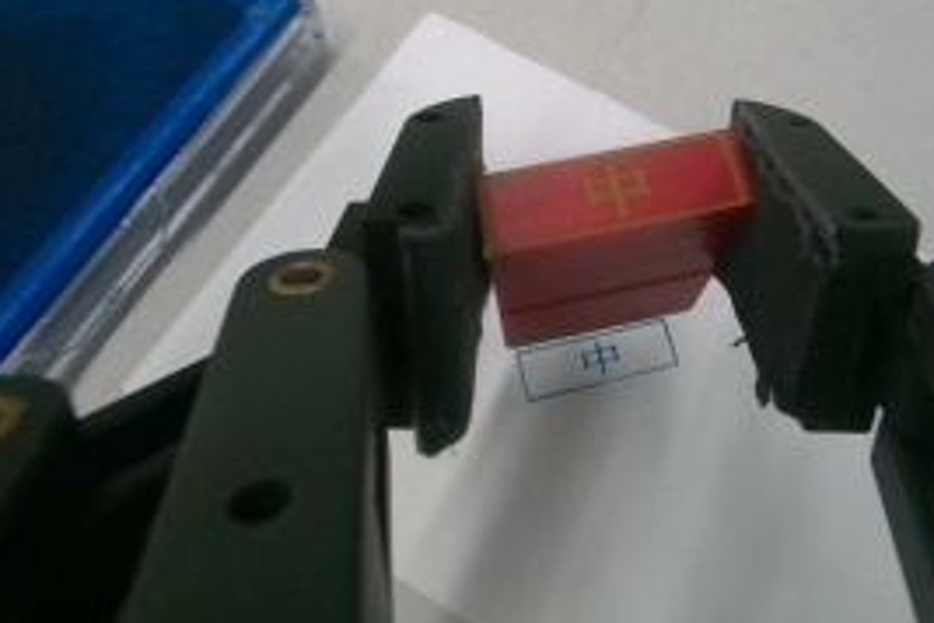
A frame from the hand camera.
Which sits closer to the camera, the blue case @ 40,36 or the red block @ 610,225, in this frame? red block
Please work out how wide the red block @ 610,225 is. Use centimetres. 3.5
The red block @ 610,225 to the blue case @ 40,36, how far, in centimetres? 12.8
